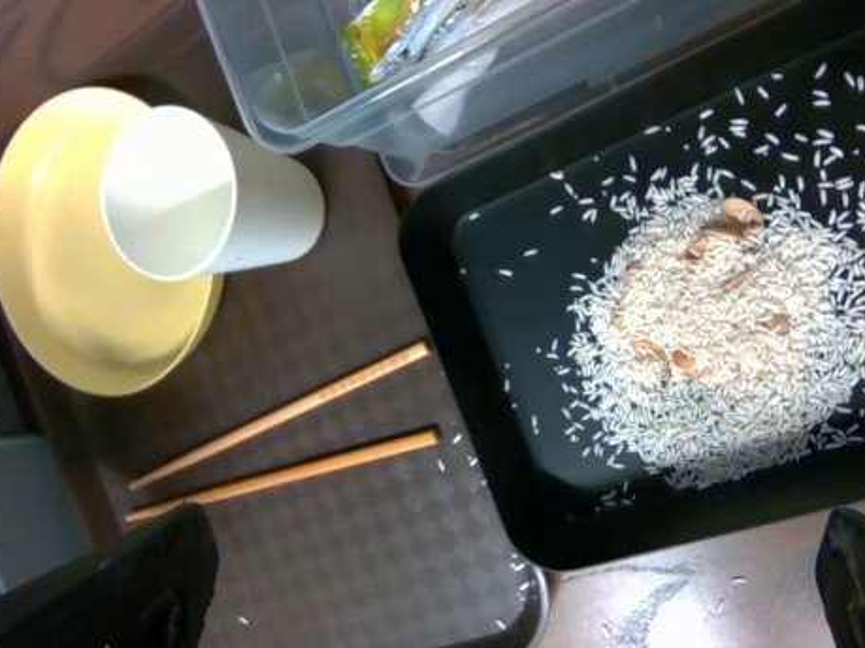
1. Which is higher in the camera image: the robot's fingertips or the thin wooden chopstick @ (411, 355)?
In the camera image, the thin wooden chopstick @ (411, 355) appears higher than the robot's fingertips.
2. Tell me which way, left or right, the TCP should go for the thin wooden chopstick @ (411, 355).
Left, no doubt.
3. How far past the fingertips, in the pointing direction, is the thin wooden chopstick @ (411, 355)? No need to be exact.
Around 0.22m forward.
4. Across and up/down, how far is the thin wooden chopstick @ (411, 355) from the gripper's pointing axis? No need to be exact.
Shift 0.05m left and 0.07m down.
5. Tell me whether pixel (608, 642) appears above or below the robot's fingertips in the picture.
Pixel (608, 642) appears below the robot's fingertips in the picture.
